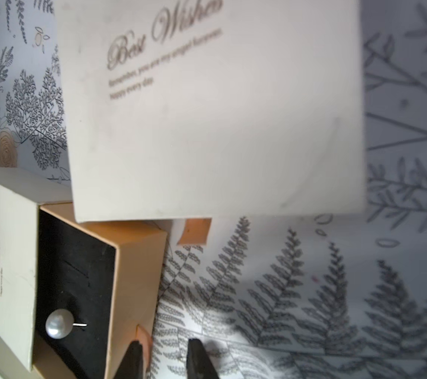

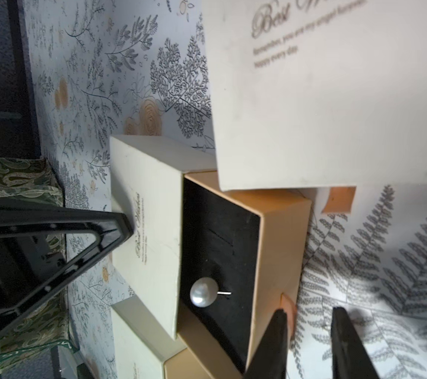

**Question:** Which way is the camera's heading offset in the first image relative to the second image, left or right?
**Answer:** Right

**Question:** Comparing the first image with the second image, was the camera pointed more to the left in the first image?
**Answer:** No

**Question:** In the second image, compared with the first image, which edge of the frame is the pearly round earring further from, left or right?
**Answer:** Left

